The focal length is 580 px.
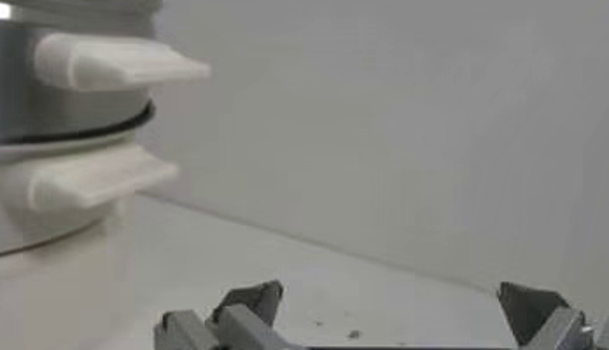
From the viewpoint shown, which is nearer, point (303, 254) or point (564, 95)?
point (564, 95)

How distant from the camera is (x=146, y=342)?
1.323 ft

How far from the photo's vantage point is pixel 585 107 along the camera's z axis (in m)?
0.499

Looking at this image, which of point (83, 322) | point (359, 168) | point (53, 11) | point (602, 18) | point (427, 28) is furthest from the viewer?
point (359, 168)

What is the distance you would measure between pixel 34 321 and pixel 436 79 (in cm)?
38.3

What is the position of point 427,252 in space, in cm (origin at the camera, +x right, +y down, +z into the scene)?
(12.5, 7.8, 57.5)

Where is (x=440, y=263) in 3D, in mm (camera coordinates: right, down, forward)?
(137, 88, 573)

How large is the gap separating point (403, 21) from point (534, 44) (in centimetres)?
12.3

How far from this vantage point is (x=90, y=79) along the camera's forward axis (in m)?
0.270

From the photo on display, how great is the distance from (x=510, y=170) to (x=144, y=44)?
358 mm

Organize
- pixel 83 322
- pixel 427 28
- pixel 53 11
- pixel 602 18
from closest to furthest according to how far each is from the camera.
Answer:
pixel 53 11
pixel 83 322
pixel 602 18
pixel 427 28

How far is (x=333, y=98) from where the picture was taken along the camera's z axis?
0.578 m

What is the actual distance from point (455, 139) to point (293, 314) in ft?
0.737

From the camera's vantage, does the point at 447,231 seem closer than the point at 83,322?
No

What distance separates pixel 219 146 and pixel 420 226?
0.229 m

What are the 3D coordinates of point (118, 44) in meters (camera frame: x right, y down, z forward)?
(-0.090, -0.063, 0.291)

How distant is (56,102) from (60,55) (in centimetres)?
2.9

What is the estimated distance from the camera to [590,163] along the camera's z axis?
0.507 meters

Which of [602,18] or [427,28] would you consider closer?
[602,18]

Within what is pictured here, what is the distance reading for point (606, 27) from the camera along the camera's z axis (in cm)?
48.0

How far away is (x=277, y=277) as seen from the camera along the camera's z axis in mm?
523

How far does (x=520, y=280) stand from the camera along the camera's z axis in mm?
549

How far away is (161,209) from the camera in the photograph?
2.106ft
